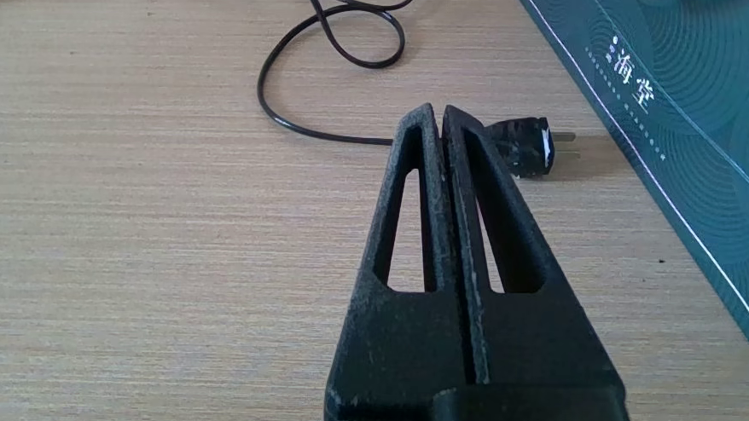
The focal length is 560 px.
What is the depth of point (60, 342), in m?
0.233
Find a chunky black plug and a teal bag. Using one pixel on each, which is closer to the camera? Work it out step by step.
Chunky black plug: pixel (522, 145), depth ≈ 28.5 cm
Teal bag: pixel (740, 89), depth ≈ 21.0 cm
Depths: 21.0 < 28.5
Answer: teal bag
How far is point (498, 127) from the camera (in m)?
0.289
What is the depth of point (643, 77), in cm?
27.0
